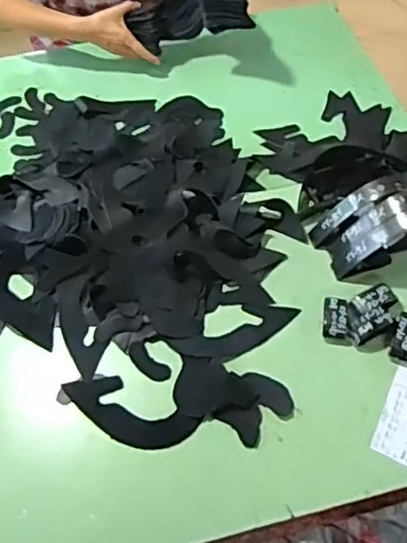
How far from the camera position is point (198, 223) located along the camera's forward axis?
3.272 feet

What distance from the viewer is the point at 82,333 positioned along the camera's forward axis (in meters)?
0.921

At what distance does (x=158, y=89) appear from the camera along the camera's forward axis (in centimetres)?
122.9

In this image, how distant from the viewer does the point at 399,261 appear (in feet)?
3.280

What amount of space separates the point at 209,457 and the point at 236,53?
0.865m

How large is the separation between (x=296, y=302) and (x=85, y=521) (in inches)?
16.79

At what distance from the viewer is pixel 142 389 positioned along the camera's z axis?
872mm

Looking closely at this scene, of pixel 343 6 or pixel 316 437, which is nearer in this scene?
pixel 316 437

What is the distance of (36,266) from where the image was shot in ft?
3.118

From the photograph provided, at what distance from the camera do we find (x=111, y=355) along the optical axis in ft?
2.950

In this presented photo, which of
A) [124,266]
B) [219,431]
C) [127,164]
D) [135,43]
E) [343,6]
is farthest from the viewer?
[343,6]

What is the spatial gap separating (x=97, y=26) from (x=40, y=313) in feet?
1.965

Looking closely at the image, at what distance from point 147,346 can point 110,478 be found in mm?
189

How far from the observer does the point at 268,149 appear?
113.6 cm

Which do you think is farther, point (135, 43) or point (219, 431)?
point (135, 43)

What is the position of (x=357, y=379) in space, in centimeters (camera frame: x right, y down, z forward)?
(22.0, 15.3, 88.6)

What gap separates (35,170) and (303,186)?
18.91 inches

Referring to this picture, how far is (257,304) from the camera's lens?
0.946 m

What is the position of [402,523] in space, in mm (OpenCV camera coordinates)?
(285, 357, 902)

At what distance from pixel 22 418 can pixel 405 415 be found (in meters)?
0.529

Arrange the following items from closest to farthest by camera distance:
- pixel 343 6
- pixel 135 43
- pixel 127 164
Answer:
pixel 127 164
pixel 135 43
pixel 343 6

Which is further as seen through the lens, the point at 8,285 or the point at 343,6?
the point at 343,6

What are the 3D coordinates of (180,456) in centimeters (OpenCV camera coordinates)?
(-3.1, 24.4, 82.8)
